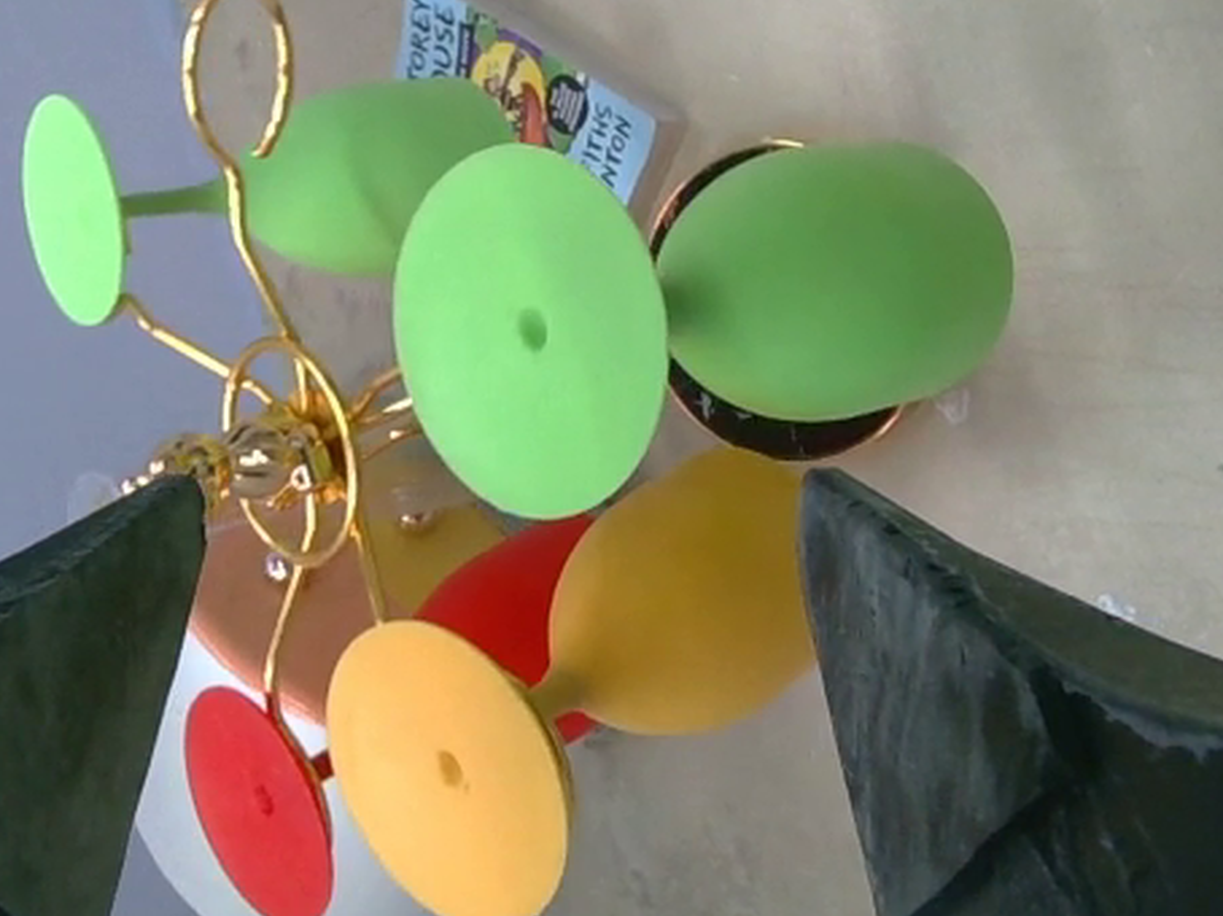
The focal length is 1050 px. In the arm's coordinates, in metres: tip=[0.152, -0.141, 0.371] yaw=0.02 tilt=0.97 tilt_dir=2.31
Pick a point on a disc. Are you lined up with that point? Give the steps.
Disc: at (453, 779)
Spot straight below the gripper: (1158, 282)
Offset right in the image ≈ -0.071 m
Offset up in the image ≈ -0.100 m
Image right, in the arm's axes = (cos(yaw), sin(yaw)) = (cos(0.02), sin(0.02)) = (1.000, 0.020)
Image up, in the arm's axes = (-sin(yaw), cos(yaw)) = (-0.020, 1.000)
Move = offset right * image right + offset up * image up = -0.071 * (1.000, 0.020) + (-0.100) * (-0.020, 1.000) = (-0.069, -0.101) m
Goal = tip + move = (0.152, -0.141) + (-0.069, -0.101) = (0.083, -0.242) m
Length of the move = sqrt((-0.069)^2 + (-0.101)^2) = 0.122 m
Lined up (within 0.02 m)? 0.122 >= 0.02, so no
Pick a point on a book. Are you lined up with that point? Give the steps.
Book: at (561, 106)
Spot straight below the gripper: (1158, 282)
Offset right in the image ≈ -0.287 m
Offset up in the image ≈ 0.074 m
Image right, in the arm's axes = (cos(yaw), sin(yaw)) = (cos(0.02), sin(0.02)) = (1.000, 0.020)
Image up, in the arm's axes = (-sin(yaw), cos(yaw)) = (-0.020, 1.000)
Move = offset right * image right + offset up * image up = -0.287 * (1.000, 0.020) + 0.074 * (-0.020, 1.000) = (-0.288, 0.068) m
Goal = tip + move = (0.152, -0.141) + (-0.288, 0.068) = (-0.136, -0.073) m
Length of the move = sqrt((-0.288)^2 + 0.068^2) = 0.296 m
Lined up (within 0.02 m)? 0.296 >= 0.02, so no
